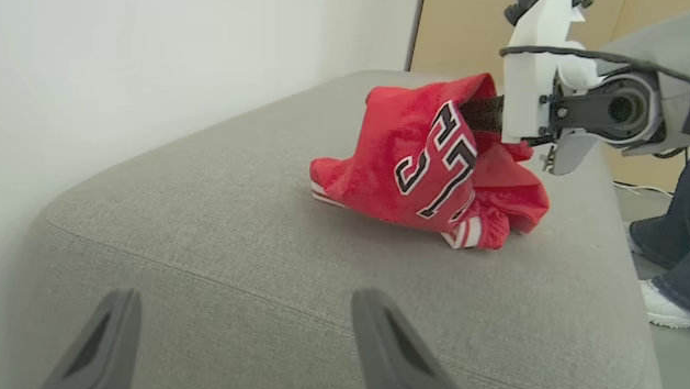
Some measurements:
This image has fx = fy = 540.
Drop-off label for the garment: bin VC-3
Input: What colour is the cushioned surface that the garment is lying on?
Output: The cushioned surface is grey.
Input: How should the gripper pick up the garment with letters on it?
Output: Pinch a fold gently and lift slowly.
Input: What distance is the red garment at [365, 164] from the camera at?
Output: 384 millimetres
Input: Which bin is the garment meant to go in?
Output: The garment should go in bin VC-3.
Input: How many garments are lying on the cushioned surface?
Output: Just one.
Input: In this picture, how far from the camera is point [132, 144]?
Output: 622 millimetres
